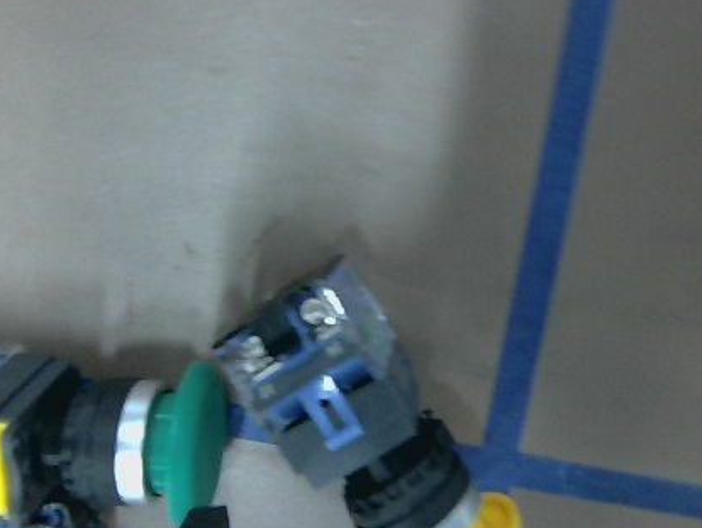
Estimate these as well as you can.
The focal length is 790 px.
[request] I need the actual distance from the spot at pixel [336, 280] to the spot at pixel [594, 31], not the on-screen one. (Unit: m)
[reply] approximately 0.085 m
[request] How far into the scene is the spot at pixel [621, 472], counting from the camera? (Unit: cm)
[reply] approximately 21.2 cm
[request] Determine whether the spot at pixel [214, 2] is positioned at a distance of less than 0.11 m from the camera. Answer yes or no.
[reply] no
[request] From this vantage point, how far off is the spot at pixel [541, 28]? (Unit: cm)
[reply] approximately 18.2 cm
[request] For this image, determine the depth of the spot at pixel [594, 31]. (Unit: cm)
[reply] approximately 18.1 cm
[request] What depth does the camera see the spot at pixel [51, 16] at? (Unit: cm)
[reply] approximately 18.7 cm
